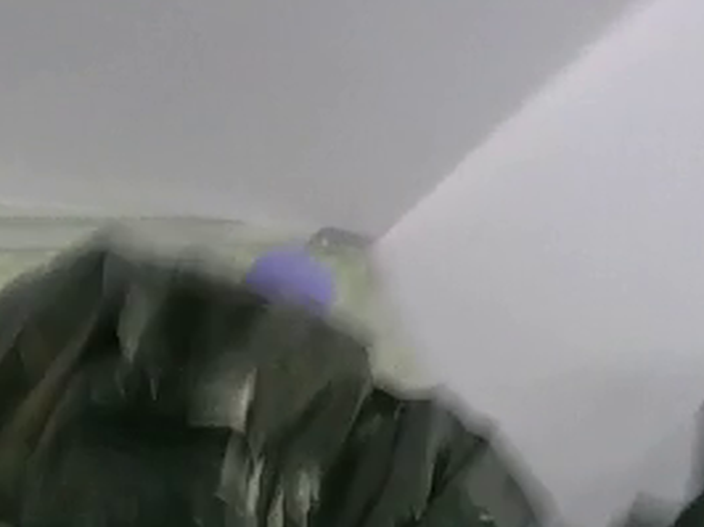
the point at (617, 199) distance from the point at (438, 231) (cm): 18.4
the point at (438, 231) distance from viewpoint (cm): 99.3
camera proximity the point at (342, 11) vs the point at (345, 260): point at (342, 11)
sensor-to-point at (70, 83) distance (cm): 68.5
